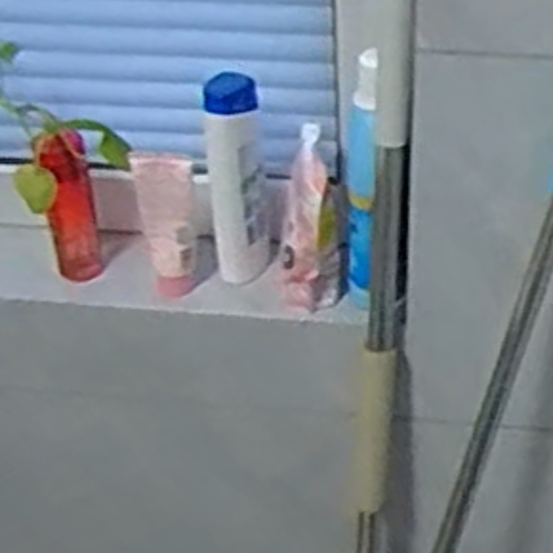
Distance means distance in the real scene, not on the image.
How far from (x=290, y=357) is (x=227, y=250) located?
12.6 cm

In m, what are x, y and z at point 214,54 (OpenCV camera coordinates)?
(-0.057, -0.208, 1.118)

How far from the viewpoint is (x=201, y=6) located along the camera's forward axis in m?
1.100

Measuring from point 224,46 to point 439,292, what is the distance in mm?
308

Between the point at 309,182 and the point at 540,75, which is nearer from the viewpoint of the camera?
the point at 540,75

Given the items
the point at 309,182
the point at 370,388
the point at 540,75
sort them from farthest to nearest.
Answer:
the point at 370,388, the point at 309,182, the point at 540,75

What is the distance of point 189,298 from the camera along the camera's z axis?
116.2 centimetres

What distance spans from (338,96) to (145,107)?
0.651 feet

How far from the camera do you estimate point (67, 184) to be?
3.776ft

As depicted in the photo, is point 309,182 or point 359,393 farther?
point 359,393

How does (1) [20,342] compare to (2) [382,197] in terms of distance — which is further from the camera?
(1) [20,342]

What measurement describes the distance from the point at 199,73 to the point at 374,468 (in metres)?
0.450

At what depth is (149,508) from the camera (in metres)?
1.370

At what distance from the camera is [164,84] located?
115.3 centimetres

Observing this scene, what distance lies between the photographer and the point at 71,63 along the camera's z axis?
3.783 feet

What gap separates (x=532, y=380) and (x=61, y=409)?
50.8 cm

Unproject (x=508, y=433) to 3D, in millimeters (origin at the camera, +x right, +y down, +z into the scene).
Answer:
(236, 161, 1178)

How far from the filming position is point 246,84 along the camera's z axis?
1.110 metres

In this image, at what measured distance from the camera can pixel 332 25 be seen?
1072 mm

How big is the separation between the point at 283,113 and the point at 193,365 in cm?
27.1

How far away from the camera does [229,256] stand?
1162 mm

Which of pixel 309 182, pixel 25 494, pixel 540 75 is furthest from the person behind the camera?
pixel 25 494

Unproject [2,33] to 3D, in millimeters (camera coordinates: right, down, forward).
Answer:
(-258, -230, 1151)
